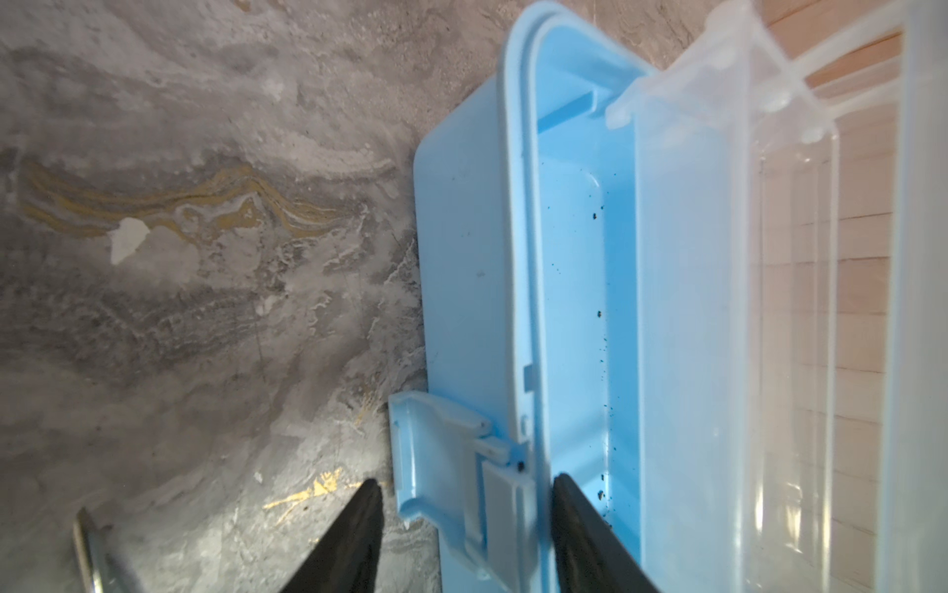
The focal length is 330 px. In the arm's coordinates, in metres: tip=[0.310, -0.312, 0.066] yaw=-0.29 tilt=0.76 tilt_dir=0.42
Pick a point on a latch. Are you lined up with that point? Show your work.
Latch: pixel (495, 522)
Going straight down, the gripper lands at: (462, 497)
Error right in the image ≈ 0.004 m
Error up in the image ≈ -0.003 m
Image right, in the arm's axes = (cos(yaw), sin(yaw)) = (cos(-0.29), sin(-0.29)) = (0.958, -0.286)
Image up, in the arm's axes = (-sin(yaw), cos(yaw)) = (0.286, 0.958)
Move = error right × image right + error up × image up = 0.004 × (0.958, -0.286) + (-0.003) × (0.286, 0.958) = (0.003, -0.004) m
Target = tip + move = (0.310, -0.312) + (0.003, -0.004) = (0.313, -0.316) m
Length of the move = √(0.003² + (-0.004)²) = 0.005 m
Lined up (within 0.02 m)? 0.005 < 0.02, so yes
